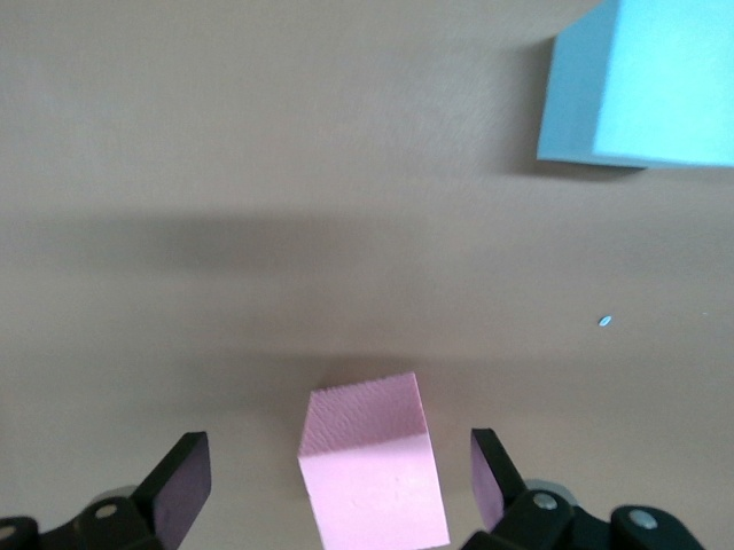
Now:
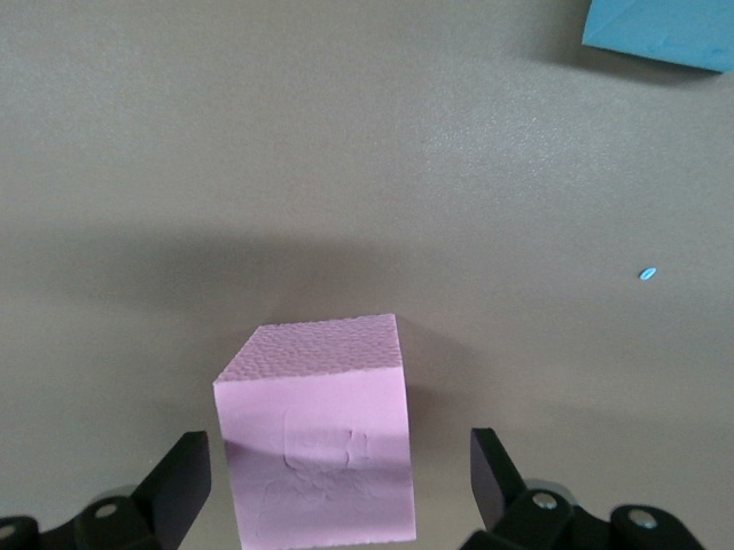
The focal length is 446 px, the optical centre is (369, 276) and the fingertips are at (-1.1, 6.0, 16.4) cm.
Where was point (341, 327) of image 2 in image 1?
[376, 390]
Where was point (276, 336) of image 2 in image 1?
[329, 404]
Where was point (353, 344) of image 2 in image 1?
[390, 410]
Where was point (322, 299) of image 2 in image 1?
[357, 365]
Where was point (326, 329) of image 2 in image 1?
[365, 393]
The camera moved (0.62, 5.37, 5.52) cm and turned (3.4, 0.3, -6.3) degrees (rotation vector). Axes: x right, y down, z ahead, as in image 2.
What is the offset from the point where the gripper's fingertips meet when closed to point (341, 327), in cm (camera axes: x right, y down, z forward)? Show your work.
Same point in image 1: (376, 390)
Lens distortion: small
With the camera's turn undone = (376, 390) rotated by (-3.4, -0.3, 6.3) degrees = (360, 419)
Shift in y = 419 - 327 = 92 px
Pixels from centre = 419 - 276 = 143 px
Depth = (focal length * move down - pixels from centre * move ahead) / shift = (446 * 5.37 - 143 * 5.52) / 92 = (2395.02 - 789.36) / 92 = 1605.66 / 92 = 17.5 cm
Right of the camera = (x - centre x) * depth / focal length = (341 - 369) * 17.5 / 446 = -1.1 cm
Down from the camera = (y - centre y) * depth / focal length = (327 - 276) * 17.5 / 446 = 2.0 cm
Offset = (right, down, depth) - fingertips = (-1.1, 2.0, 17.5) - (-1.1, 6.0, 16.4) = (0.0, -4.0, 1.1) cm
Between the fingers? no
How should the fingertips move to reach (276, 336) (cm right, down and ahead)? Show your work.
Same point in image 1: (329, 404)
Lens distortion: small
With the camera's turn undone = (329, 404) rotated by (-3.4, -0.3, 6.3) degrees = (310, 428)
Shift in y = 428 - 336 = 92 px
Pixels from centre = 428 - 276 = 152 px
Depth = (focal length * move down - pixels from centre * move ahead) / shift = (446 * 5.37 - 152 * 5.52) / 92 = (2395.02 - 839.04) / 92 = 1555.98 / 92 = 16.9 cm
Right of the camera = (x - centre x) * depth / focal length = (276 - 369) * 16.9 / 446 = -3.5 cm
Down from the camera = (y - centre y) * depth / focal length = (336 - 276) * 16.9 / 446 = 2.3 cm
Offset = (right, down, depth) - fingertips = (-3.5, 2.3, 16.9) - (-1.1, 6.0, 16.4) = (-2.4, -3.7, 0.5) cm
Between the fingers? no
